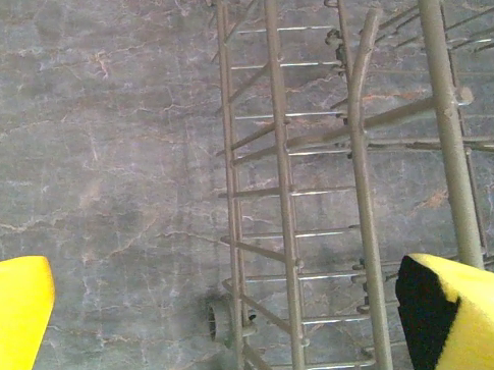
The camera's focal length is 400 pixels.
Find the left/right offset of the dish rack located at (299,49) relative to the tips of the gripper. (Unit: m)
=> Right by 0.070 metres
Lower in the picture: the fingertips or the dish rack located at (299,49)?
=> The fingertips
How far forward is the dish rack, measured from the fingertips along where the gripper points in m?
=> 0.293 metres
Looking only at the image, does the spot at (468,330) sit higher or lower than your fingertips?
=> Lower
